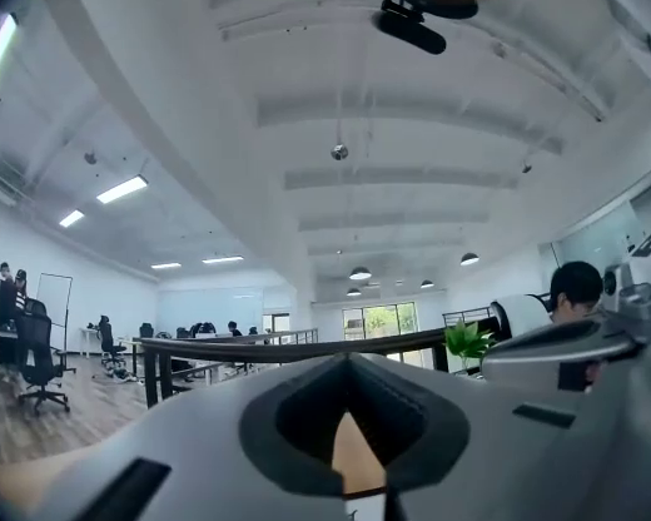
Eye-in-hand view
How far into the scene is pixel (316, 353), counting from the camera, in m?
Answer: 0.74 m
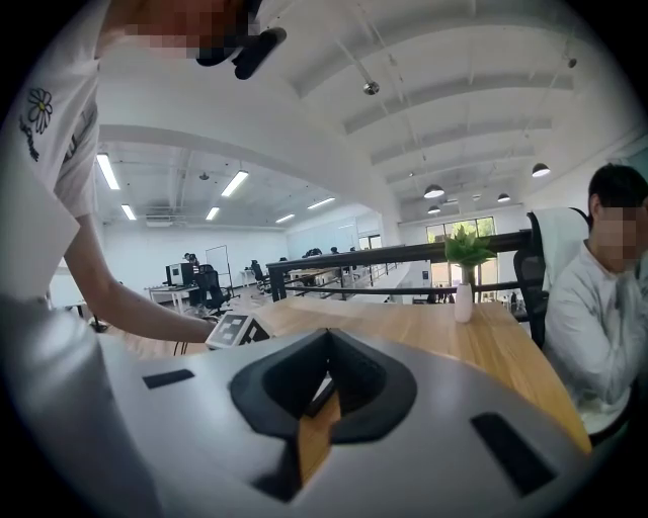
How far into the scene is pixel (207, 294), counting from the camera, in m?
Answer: 2.27 m
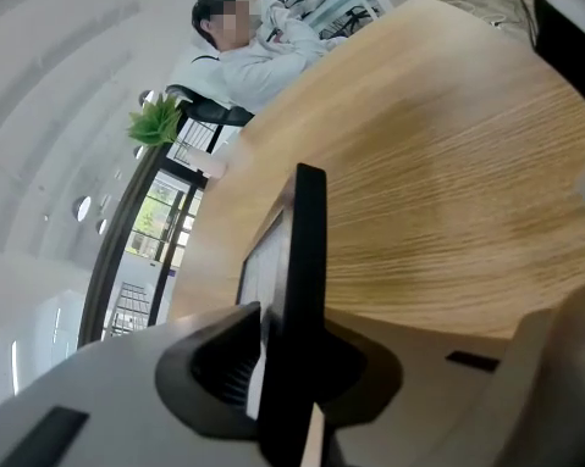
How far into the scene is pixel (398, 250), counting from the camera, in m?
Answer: 0.14 m
